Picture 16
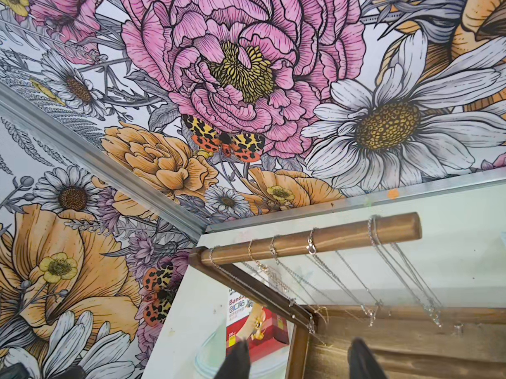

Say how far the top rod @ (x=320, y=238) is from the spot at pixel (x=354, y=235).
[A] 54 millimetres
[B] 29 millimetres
B
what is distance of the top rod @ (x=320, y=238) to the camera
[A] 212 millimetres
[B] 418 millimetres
A
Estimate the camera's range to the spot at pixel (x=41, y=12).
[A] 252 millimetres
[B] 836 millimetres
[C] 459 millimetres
C
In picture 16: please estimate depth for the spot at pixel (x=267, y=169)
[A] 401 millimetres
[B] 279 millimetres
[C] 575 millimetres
C
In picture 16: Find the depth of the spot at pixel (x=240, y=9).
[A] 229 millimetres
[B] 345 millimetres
B
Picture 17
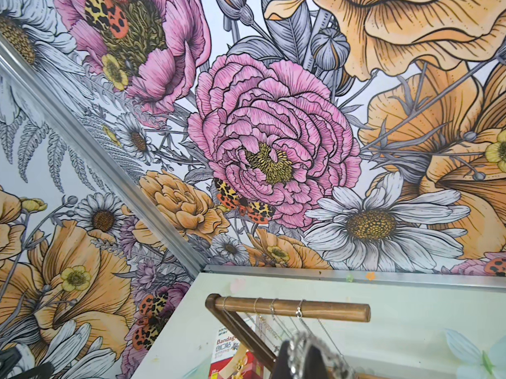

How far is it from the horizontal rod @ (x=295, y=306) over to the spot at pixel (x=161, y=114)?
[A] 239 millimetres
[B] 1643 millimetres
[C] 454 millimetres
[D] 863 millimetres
C
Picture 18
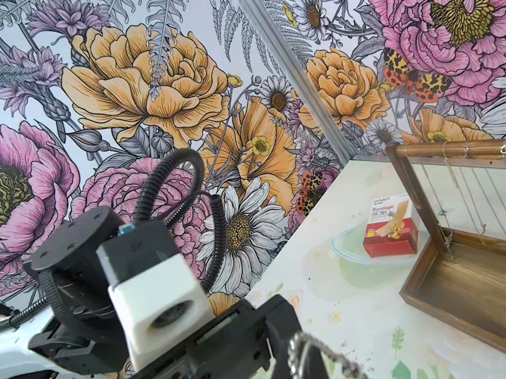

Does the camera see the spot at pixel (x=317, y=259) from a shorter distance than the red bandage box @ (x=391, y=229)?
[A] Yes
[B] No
B
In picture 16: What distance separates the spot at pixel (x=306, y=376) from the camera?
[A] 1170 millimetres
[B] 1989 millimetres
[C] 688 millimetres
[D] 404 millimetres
D
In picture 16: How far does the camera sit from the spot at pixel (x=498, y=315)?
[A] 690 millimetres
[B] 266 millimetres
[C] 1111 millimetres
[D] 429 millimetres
B
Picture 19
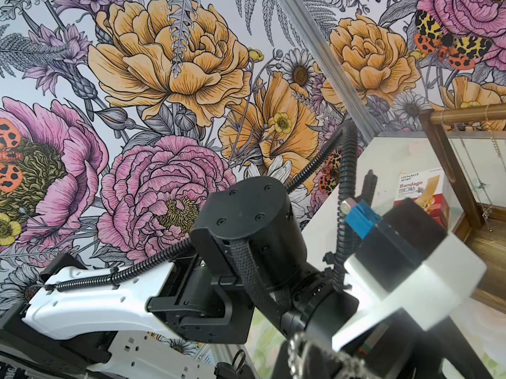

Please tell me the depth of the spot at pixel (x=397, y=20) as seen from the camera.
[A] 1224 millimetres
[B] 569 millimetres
B
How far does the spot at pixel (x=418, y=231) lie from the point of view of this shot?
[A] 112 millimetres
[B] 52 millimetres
A
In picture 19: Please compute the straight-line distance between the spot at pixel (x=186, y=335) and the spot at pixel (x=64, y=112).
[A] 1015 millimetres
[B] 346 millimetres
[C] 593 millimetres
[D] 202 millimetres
C
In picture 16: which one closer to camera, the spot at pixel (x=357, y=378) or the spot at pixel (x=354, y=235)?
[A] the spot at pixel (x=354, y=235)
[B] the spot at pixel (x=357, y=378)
B
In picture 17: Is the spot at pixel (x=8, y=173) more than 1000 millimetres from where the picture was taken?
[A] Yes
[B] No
B
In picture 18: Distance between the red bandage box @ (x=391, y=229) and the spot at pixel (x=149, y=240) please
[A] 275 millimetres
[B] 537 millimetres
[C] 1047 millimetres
B
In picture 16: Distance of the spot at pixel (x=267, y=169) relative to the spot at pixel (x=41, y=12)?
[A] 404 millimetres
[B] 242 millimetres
A
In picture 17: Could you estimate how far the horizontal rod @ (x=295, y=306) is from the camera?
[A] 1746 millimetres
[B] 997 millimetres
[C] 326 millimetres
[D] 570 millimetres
C
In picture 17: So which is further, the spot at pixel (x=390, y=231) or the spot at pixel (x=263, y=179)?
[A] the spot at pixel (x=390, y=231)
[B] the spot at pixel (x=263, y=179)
B
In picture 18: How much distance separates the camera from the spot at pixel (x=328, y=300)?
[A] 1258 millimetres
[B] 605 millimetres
B
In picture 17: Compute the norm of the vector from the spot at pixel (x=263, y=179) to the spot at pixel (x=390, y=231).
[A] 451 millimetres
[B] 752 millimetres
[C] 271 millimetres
C
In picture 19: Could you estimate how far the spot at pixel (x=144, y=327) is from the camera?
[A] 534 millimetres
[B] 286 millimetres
B
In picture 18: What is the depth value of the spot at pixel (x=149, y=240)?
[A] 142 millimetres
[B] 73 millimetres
A
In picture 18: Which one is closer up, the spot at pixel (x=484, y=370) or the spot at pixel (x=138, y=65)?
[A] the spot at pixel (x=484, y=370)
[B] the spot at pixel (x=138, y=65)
A
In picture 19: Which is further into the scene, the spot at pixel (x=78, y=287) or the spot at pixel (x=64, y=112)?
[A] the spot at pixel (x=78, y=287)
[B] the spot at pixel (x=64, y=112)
B
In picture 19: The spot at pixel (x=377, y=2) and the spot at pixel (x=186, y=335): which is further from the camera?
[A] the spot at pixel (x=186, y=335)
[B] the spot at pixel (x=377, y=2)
B
